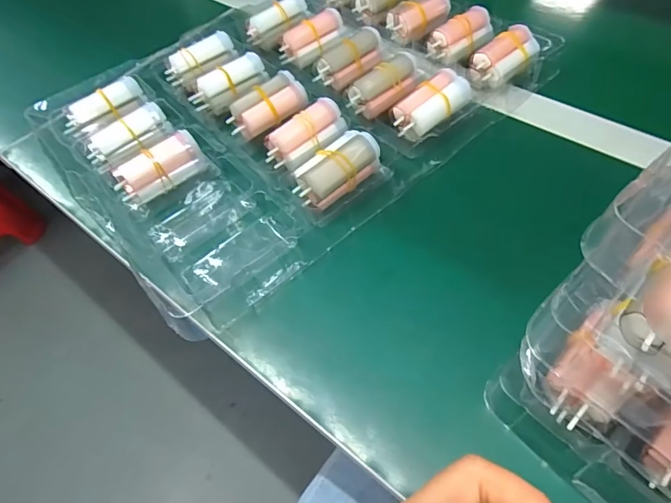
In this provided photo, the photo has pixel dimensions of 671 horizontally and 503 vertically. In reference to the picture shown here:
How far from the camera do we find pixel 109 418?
0.88 m

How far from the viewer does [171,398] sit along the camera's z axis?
92.1cm

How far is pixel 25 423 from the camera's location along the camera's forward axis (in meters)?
0.82

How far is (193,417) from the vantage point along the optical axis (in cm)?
90.1

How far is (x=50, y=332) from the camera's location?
89.9 centimetres

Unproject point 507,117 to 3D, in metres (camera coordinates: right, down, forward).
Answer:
(0.148, -0.115, 0.367)

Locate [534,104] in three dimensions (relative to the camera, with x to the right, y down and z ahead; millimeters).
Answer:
(175, -130, 376)

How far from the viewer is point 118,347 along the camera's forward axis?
0.94 metres

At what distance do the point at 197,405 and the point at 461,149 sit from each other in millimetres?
781

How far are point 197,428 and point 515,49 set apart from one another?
85.4 centimetres

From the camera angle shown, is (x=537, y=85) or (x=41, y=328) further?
(x=41, y=328)

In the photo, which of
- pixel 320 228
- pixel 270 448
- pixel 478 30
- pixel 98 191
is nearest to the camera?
pixel 320 228

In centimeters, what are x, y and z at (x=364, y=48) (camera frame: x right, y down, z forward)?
(2.7, -18.7, 40.2)

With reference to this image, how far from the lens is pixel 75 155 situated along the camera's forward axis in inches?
13.55

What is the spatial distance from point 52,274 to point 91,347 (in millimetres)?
185

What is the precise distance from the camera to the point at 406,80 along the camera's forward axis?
1.244 ft

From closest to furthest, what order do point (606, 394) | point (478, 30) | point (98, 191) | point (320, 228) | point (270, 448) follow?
point (606, 394) < point (320, 228) < point (98, 191) < point (478, 30) < point (270, 448)

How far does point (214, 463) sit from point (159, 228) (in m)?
0.68

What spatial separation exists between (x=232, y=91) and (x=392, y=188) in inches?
6.77

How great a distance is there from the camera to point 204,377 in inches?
35.70

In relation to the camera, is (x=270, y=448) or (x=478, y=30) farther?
(x=270, y=448)

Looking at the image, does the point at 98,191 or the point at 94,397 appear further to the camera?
the point at 94,397

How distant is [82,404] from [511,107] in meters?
0.91
